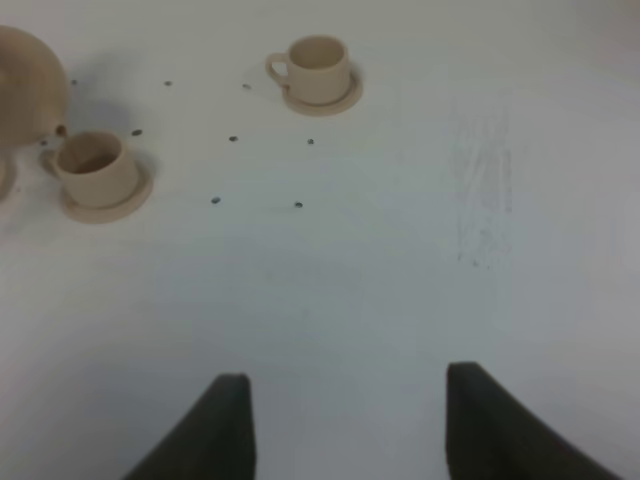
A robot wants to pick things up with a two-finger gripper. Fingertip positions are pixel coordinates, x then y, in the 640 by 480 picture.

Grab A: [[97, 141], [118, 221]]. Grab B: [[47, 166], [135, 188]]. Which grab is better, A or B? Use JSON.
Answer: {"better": "A", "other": "blocked"}

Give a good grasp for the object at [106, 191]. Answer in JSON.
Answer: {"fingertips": [[59, 221], [141, 141]]}

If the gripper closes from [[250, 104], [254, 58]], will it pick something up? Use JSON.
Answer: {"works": false, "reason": "misses"}

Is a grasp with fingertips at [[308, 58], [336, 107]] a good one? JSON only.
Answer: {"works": true}

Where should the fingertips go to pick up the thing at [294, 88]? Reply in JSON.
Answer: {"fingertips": [[263, 86], [368, 85]]}

